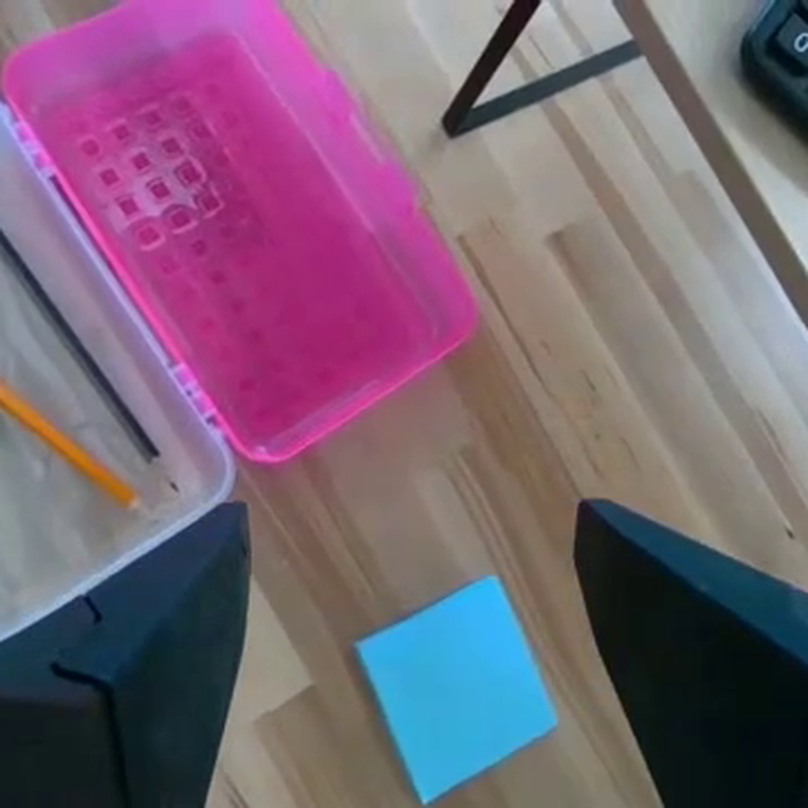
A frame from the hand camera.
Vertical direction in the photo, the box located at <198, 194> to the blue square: down.
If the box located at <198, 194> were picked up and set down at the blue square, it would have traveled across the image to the right.
